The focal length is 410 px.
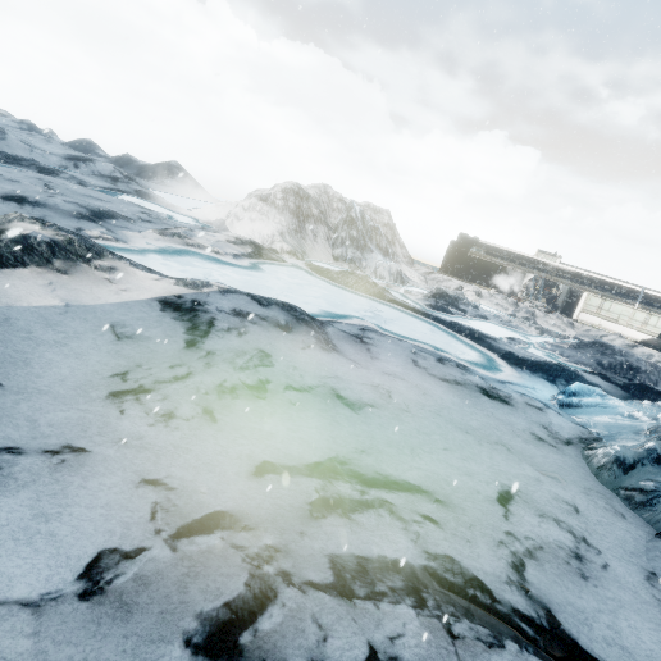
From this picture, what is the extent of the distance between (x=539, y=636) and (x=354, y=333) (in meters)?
10.7

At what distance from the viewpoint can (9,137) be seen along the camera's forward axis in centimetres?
3677

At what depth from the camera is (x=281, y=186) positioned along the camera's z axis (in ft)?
105

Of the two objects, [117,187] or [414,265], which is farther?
[414,265]

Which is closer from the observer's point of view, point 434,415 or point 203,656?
point 203,656

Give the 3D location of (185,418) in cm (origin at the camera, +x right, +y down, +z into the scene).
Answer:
(-228, 137, 657)

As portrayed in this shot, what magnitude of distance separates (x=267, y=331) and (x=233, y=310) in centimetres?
113

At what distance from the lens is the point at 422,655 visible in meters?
3.57

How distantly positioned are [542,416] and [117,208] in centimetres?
2548

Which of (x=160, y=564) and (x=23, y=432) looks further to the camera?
(x=23, y=432)

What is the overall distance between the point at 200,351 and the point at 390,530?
5.53m

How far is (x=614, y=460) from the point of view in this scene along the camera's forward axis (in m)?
9.14

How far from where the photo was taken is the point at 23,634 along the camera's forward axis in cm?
324

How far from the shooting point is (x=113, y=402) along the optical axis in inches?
253

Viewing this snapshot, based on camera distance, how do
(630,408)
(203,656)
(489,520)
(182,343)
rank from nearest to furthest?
(203,656) < (489,520) < (182,343) < (630,408)

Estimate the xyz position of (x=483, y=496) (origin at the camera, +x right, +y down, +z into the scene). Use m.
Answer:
(2.58, 2.77, 6.94)

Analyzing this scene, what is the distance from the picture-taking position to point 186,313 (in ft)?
34.5

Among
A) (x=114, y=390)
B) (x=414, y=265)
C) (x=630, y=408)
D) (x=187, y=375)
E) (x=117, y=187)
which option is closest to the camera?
(x=114, y=390)

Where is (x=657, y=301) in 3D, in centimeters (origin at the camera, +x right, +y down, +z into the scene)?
(2943, -265, 3606)

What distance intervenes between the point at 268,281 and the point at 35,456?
52.6 feet

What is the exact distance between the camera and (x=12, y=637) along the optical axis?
3207 mm

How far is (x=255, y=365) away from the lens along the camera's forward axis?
895cm

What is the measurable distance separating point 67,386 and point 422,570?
5836 mm
